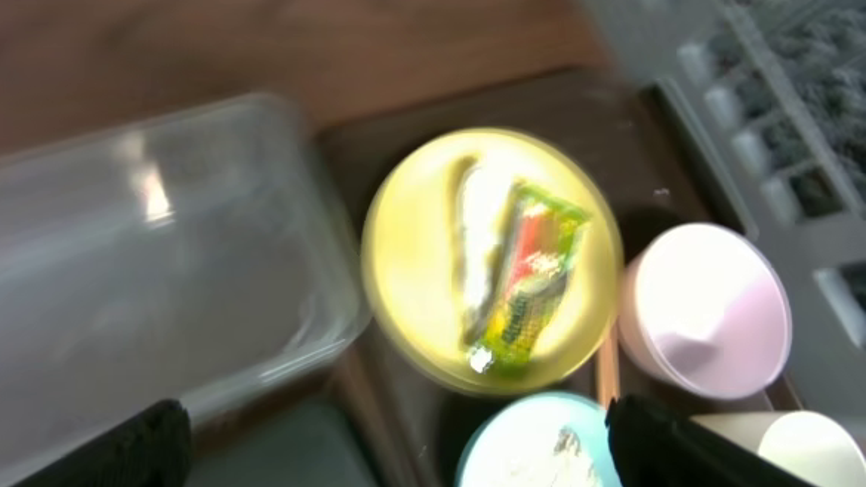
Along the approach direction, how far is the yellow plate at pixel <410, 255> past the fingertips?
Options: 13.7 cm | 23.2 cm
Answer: 23.2 cm
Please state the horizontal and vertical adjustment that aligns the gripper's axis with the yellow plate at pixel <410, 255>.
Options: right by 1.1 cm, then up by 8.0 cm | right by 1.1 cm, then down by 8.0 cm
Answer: right by 1.1 cm, then down by 8.0 cm
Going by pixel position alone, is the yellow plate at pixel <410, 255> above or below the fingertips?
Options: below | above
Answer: above
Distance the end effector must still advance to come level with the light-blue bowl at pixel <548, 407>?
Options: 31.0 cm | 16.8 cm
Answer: 16.8 cm
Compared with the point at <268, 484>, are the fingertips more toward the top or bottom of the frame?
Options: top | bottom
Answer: top
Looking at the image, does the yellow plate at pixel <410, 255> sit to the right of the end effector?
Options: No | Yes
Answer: Yes
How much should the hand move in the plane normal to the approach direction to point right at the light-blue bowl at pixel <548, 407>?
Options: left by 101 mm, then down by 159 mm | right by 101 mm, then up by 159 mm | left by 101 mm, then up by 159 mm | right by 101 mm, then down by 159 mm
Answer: right by 101 mm, then down by 159 mm
